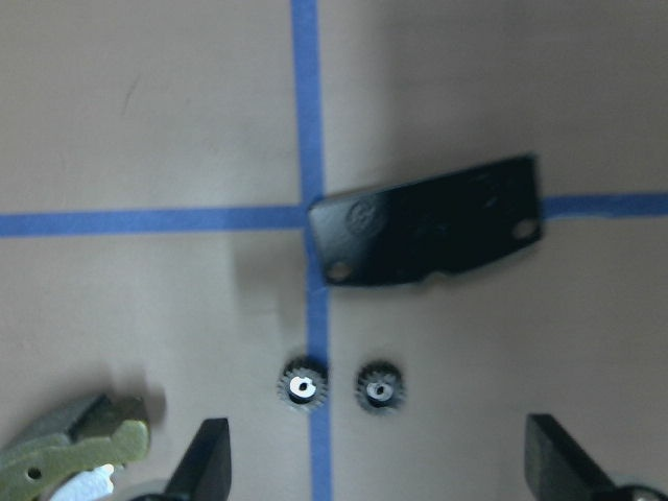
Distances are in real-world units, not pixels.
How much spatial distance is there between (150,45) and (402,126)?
0.101 meters

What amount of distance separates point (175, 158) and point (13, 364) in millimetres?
123

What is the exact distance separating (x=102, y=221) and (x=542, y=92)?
184mm

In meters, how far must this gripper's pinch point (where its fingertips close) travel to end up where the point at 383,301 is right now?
0.061

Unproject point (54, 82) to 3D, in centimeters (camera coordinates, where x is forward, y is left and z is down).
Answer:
(18.8, 11.0, -6.6)

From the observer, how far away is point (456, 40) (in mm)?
182

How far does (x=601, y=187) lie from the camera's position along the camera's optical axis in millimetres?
195

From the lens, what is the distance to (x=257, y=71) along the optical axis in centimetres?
18.6

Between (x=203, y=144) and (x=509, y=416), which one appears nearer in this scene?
(x=203, y=144)

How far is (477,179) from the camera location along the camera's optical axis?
0.184m

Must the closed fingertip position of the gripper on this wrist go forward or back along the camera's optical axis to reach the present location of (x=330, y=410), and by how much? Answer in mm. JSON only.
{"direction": "forward", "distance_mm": 61}

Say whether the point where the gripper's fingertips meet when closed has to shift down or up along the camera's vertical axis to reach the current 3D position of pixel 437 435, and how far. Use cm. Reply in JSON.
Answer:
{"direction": "down", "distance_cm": 2.7}

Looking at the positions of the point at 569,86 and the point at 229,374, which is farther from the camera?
the point at 229,374

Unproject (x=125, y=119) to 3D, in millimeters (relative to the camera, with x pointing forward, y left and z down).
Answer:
(191, 83, -53)

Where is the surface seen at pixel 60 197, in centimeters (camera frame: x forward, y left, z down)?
(19.9, 11.4, -2.3)

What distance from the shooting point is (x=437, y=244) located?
0.626ft

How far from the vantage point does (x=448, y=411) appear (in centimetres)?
22.0

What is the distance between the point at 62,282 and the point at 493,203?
18.2 cm

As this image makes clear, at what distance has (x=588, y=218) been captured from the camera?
198 mm

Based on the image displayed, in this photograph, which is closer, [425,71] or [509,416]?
[425,71]

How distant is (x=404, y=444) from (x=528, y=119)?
15.2 centimetres

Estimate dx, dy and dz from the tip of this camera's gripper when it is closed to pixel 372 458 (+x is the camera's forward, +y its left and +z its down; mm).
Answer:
(67, -4, 39)

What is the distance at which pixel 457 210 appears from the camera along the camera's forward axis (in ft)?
0.615

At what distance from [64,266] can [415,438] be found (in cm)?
17.3

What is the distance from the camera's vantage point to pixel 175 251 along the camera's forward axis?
20.4 centimetres
